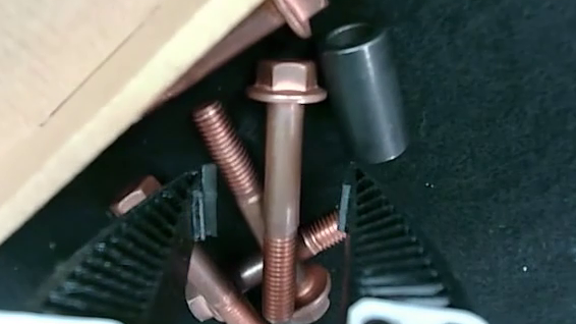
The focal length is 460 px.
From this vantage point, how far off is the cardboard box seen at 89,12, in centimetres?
11.6 cm
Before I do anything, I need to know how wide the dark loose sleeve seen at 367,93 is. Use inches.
0.7 in
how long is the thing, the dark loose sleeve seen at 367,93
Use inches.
1.5 in
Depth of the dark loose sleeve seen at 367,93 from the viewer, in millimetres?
119 mm
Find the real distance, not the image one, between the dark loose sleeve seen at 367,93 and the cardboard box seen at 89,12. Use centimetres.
7.3 cm
